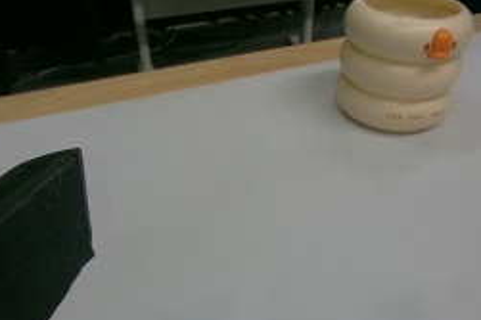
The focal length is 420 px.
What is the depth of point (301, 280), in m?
0.249
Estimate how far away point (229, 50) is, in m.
2.034
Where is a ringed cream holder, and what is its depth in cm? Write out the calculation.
Position in the image: (407, 23)
Edges: (340, 53), (460, 67)
Apparent size = sqrt((460 - 340)**2 + (67 - 53)**2) = 121 px
Real size ~ 9.7 cm
Depth = focal length * real size / apparent size = 420 * 9.7 / 121 = 33.7 cm
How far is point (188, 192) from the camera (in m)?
0.310
